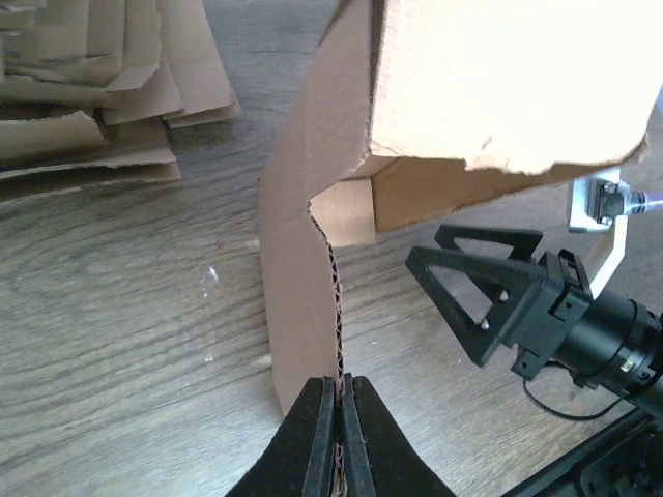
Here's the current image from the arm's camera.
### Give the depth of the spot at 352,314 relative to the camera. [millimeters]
343 millimeters

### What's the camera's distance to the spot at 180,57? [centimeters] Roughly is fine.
33 centimeters

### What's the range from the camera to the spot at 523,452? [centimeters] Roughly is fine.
37 centimeters

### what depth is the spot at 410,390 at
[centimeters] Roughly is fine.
35 centimeters

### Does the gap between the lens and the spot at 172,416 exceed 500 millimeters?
No

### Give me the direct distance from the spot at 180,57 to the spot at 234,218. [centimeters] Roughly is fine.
14 centimeters

